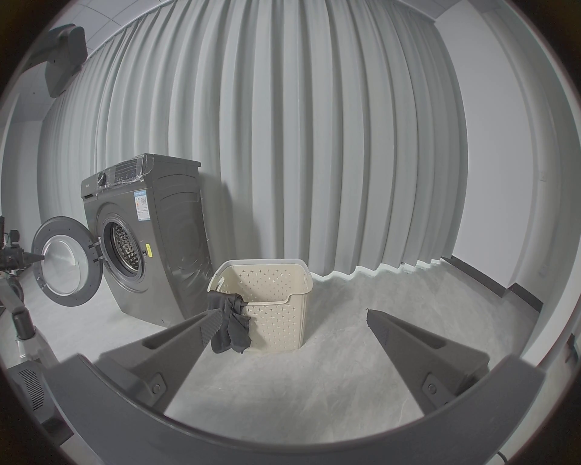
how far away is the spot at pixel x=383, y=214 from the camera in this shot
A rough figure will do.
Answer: roughly 105 centimeters
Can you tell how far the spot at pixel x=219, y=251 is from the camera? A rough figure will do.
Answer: roughly 110 centimeters
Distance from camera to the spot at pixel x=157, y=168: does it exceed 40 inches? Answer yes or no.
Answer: no
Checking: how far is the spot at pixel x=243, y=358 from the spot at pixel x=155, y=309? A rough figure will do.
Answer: roughly 52 centimeters
